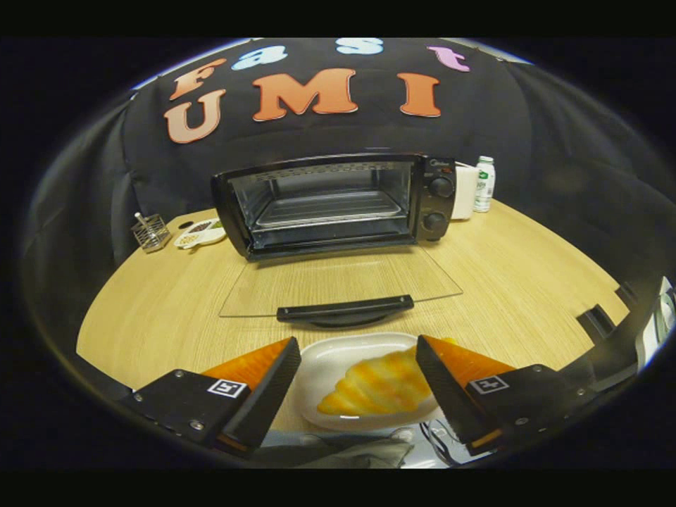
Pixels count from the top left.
**Does the white plate at (337, 355) or the snack dish at (201, 232) sit farther from the camera? Use a full sentence.**
Checking the white plate at (337, 355) against the snack dish at (201, 232), the farther from the camera turns out to be the snack dish.

**What's the depth of the black door handle at (344, 310) in this frame? No need to be exact. Use a full sentence.**
The depth at the black door handle at (344, 310) is 0.22 metres.

**Estimate the camera's range to the toaster oven at (333, 205). No need to be exact. Use a full sentence.**
Along the camera's viewing axis, the toaster oven at (333, 205) is 0.43 metres out.

**In three-dimensional space, how far apart are the black door handle at (344, 310) and the white plate at (337, 355)? No need to be exact. Use a full sentence.**
The distance of the black door handle at (344, 310) from the white plate at (337, 355) is about 0.06 metres.

**Which one is more distant from the lens: the table at (520, 282) or the bottle at (483, 183)? Use a full sentence.**
Given the table at (520, 282) and the bottle at (483, 183), the farther one from the lens is the bottle.

**Please tell me whether the spot at pixel (321, 328) or the spot at pixel (312, 111) is farther from the camera. Use a full sentence.**
Given the spot at pixel (321, 328) and the spot at pixel (312, 111), the farther one from the lens is the spot at pixel (312, 111).

**Please give distance of the snack dish at (201, 232) from the bottle at (483, 183). No need to be exact. Use a full sentence.**
A straight line from the snack dish at (201, 232) to the bottle at (483, 183) would be 0.76 metres long.

